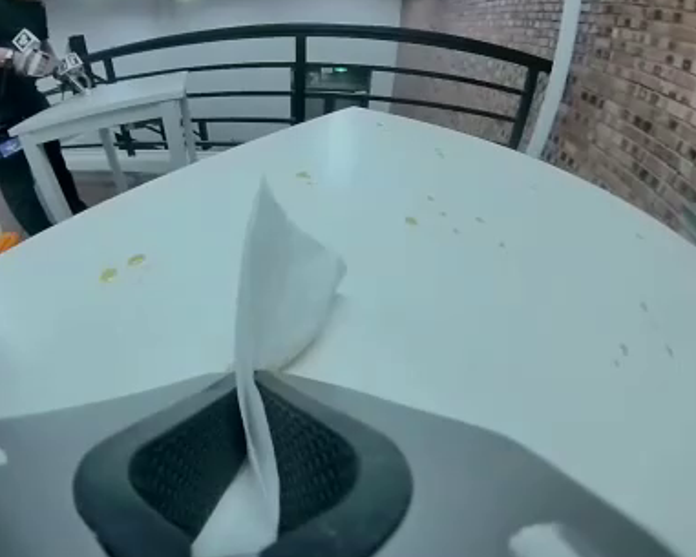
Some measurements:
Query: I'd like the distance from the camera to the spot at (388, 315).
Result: Somewhere near 15.2 cm.
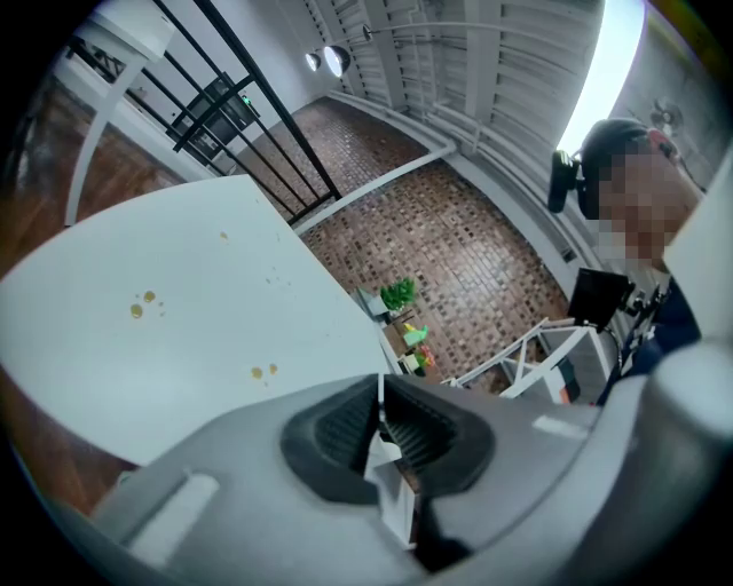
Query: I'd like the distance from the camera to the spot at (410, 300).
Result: Somewhere near 89.6 cm.
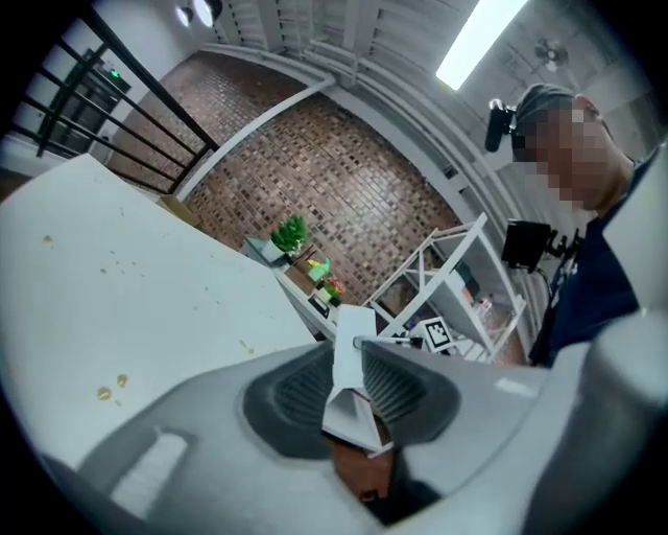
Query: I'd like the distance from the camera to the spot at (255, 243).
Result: Somewhere near 77.6 cm.
